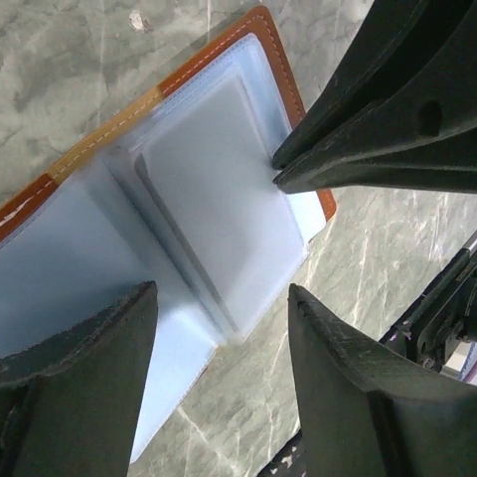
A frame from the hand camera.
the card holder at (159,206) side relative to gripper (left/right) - left
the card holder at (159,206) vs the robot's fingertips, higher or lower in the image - higher
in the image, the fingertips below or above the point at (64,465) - above
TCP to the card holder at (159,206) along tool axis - 17 mm
